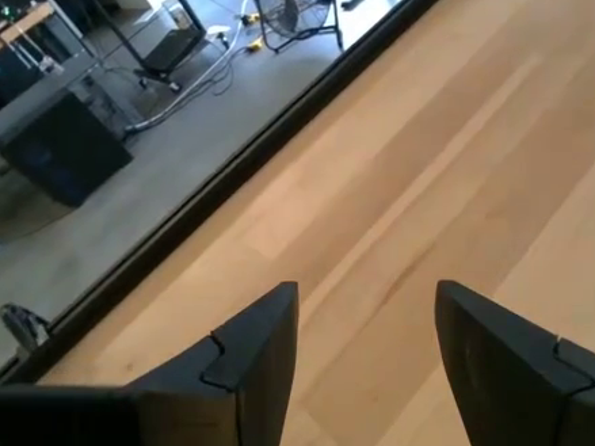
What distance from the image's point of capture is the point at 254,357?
6.8 centimetres

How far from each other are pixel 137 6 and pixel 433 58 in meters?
3.79

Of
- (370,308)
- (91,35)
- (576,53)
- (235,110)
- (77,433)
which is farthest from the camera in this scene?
(91,35)

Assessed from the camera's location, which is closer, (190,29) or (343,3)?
(343,3)

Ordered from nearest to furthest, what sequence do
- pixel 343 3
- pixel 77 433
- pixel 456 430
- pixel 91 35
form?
pixel 77 433 → pixel 456 430 → pixel 343 3 → pixel 91 35

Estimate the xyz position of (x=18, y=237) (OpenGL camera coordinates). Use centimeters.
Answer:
(-158.3, -8.6, -254.2)

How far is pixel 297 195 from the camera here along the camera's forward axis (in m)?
0.36

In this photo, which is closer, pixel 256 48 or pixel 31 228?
pixel 31 228

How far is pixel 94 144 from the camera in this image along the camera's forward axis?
2.46 metres

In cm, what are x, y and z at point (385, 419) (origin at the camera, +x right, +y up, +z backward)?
(4.3, -9.7, -21.2)

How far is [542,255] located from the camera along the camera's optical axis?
9.14 inches

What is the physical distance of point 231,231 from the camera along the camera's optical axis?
0.37 metres

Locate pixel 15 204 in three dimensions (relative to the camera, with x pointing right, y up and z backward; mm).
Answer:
(-1804, 121, -2871)

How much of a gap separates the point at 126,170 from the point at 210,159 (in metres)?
0.64

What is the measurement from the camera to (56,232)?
2378 millimetres

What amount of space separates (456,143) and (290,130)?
0.16 meters

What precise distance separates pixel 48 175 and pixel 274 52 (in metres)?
1.49

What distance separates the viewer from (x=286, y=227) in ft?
1.11

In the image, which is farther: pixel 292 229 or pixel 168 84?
pixel 168 84

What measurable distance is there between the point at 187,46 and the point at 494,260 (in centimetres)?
312.6

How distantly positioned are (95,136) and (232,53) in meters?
1.14

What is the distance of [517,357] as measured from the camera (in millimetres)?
68

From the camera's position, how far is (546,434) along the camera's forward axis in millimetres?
61
